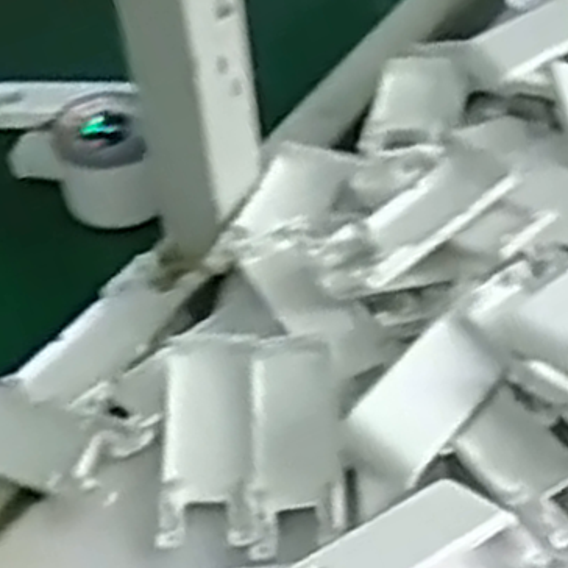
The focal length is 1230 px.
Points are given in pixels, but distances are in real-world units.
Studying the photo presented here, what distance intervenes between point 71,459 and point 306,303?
12.8 cm

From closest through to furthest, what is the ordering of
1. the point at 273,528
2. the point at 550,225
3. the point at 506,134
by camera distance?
the point at 273,528 < the point at 550,225 < the point at 506,134

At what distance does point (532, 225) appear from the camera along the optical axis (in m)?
0.559

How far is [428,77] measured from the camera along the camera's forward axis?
712mm

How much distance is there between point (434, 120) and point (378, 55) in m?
0.087

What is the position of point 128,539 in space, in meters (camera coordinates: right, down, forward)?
(-0.064, 0.105, 0.509)

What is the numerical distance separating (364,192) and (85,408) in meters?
0.176

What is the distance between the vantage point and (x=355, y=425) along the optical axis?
513 millimetres

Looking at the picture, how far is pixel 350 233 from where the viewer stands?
57.7 cm

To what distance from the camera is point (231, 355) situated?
0.555 m

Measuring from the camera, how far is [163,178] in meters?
0.629

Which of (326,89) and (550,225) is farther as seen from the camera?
(326,89)

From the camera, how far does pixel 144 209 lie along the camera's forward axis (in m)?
0.677

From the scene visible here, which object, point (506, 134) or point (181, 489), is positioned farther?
point (506, 134)

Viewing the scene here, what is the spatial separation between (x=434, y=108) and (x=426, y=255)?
153mm

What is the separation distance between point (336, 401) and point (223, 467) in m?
0.057

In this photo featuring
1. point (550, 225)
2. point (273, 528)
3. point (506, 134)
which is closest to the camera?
point (273, 528)

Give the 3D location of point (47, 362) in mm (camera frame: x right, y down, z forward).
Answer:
(-110, 38, 595)

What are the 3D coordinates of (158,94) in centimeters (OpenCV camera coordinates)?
(-5.7, -8.7, 58.9)

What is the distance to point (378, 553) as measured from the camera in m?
0.466

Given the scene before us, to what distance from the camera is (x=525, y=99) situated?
0.693 metres

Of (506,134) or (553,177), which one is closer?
(553,177)

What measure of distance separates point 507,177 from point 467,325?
0.091 m
